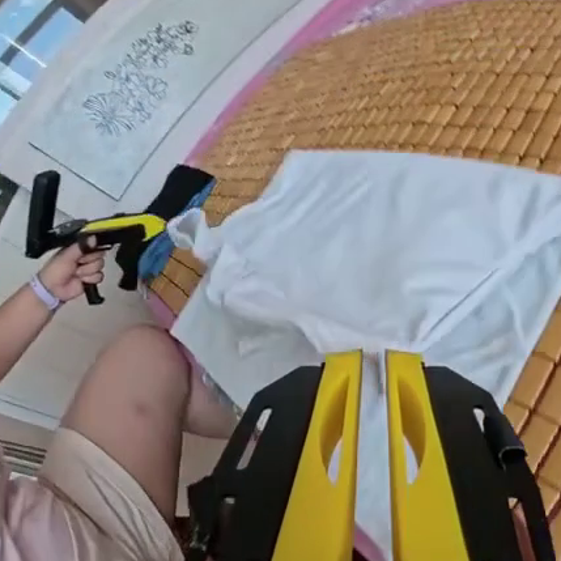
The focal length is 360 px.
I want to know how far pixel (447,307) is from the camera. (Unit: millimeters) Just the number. 301
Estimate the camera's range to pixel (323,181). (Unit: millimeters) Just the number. 546
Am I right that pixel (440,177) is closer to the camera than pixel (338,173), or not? yes
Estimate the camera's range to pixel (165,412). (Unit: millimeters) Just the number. 571
